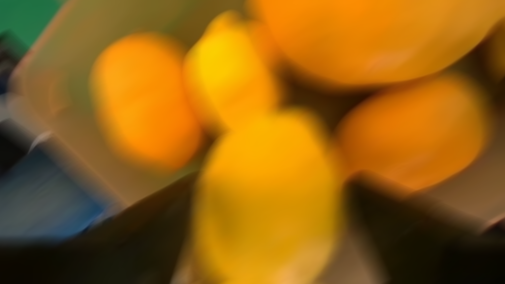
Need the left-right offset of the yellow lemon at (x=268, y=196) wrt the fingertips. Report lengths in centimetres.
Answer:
0.4 cm left
